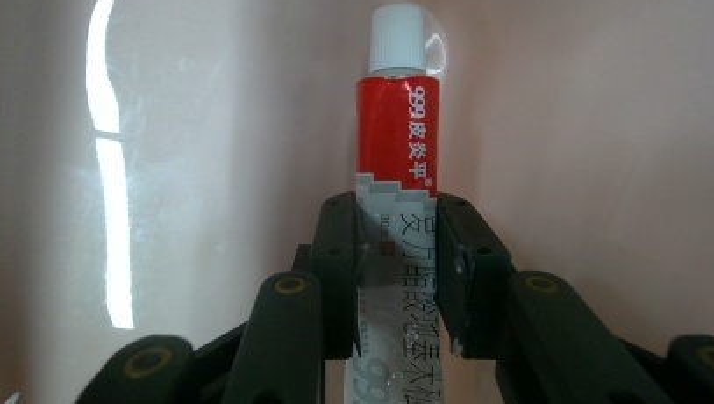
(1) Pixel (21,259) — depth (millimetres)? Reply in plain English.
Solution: Along the camera's viewing axis, pixel (21,259) is 116 millimetres out.
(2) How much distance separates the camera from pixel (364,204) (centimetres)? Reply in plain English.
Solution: Pixel (364,204) appears at a camera distance of 9.6 centimetres.
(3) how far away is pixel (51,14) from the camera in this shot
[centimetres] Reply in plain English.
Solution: The camera is separated from pixel (51,14) by 10.9 centimetres.
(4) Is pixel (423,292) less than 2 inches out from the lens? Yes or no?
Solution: no
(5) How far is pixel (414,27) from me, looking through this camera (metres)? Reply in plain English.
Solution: The depth of pixel (414,27) is 0.089 metres.
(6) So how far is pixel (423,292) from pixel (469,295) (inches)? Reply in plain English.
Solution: The Euclidean distance from pixel (423,292) to pixel (469,295) measures 0.9 inches.
